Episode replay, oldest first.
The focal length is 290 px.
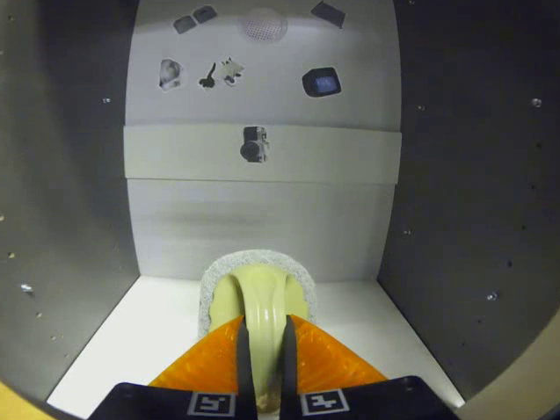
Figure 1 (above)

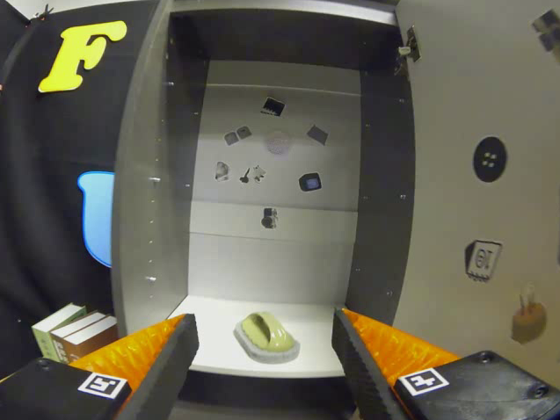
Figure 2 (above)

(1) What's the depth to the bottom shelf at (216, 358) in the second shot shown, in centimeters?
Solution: 34.0 cm.
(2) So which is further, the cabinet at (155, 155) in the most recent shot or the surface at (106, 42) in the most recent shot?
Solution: The surface at (106, 42) in the most recent shot.
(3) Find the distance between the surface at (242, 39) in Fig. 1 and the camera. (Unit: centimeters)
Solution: 29.1 cm.
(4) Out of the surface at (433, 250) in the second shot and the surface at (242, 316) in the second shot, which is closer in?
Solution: The surface at (433, 250) in the second shot.
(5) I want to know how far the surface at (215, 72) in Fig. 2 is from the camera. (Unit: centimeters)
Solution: 57.8 cm.
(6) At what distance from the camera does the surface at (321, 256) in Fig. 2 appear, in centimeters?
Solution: 60.8 cm.
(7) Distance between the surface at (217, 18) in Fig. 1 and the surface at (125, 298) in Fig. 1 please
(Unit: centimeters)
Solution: 42.7 cm.
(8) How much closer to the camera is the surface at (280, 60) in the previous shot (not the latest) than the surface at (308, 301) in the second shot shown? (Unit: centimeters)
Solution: 31.2 cm.
